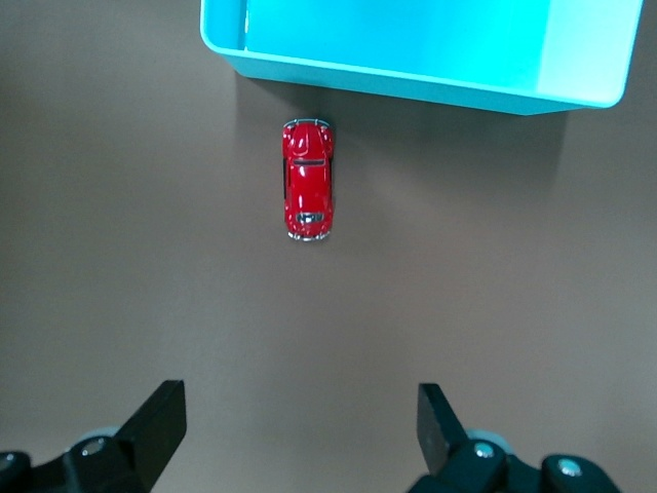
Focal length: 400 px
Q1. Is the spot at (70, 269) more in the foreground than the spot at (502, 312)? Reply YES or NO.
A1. YES

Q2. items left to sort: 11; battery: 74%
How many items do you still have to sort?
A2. I still have 11 items to sort.

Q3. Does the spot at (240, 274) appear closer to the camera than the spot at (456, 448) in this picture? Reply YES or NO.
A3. NO

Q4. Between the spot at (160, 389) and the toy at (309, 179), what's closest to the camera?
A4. The spot at (160, 389)

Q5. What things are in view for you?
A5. Red toy car, blue bin, black gripper fingers

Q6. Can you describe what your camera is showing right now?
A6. A small red toy car sits on a plain grey surface near a bright blue container, with two black gripper fingers at the bottom of the view.

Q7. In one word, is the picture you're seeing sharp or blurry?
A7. Sharp

